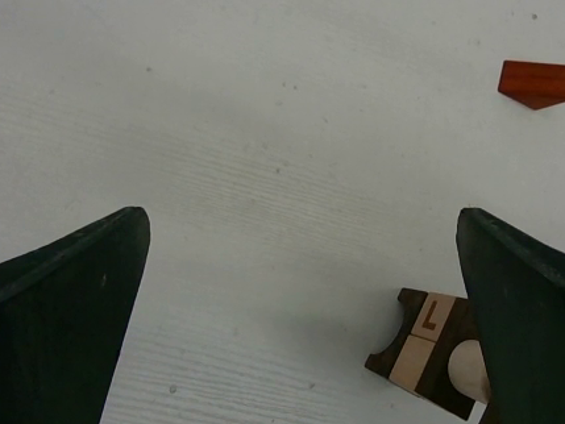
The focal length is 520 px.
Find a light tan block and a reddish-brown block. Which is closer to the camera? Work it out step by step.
Light tan block: at (436, 310), depth ≈ 31.4 cm
Reddish-brown block: at (538, 86), depth ≈ 41.2 cm
Compare the depths: 31.4 < 41.2
Closer to the camera: light tan block
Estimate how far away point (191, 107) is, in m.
0.321
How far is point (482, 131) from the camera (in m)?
0.411
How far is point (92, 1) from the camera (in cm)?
30.8
